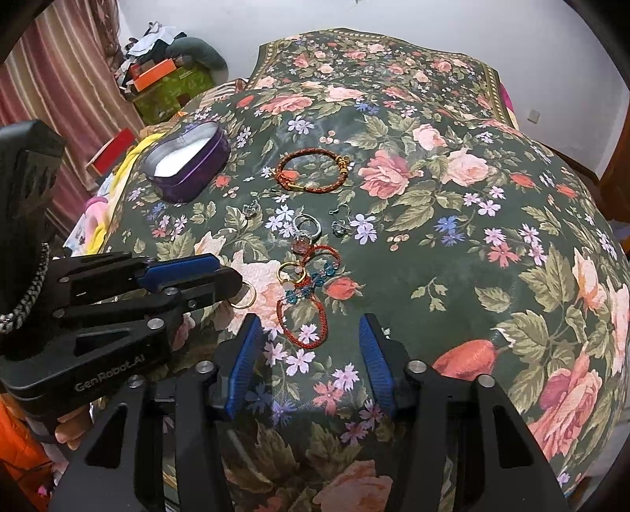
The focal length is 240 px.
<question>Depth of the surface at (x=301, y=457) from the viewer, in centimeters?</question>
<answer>Looks like 8.3 centimeters.</answer>
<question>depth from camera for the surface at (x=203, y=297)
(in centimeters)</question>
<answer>Around 12.0 centimeters.</answer>
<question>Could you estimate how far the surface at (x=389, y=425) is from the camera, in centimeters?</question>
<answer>Approximately 8.3 centimeters.</answer>
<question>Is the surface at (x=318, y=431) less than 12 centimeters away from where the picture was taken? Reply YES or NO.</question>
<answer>YES.</answer>
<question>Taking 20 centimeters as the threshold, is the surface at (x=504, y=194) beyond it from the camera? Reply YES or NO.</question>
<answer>NO.</answer>
